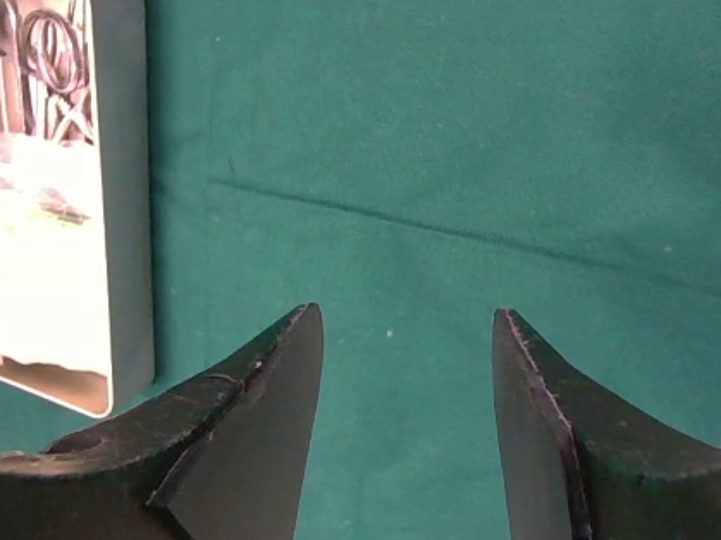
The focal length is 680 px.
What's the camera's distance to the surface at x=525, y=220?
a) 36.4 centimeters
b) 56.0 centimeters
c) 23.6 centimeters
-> c
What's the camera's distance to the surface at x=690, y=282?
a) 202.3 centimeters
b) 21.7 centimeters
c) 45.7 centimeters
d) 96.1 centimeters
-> b
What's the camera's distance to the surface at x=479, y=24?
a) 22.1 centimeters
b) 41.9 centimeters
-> a
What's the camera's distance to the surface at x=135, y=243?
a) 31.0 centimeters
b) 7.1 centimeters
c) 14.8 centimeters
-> a
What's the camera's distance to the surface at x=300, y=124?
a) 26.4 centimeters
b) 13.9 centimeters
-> a
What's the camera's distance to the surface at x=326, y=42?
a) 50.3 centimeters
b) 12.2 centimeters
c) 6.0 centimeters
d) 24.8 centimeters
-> d
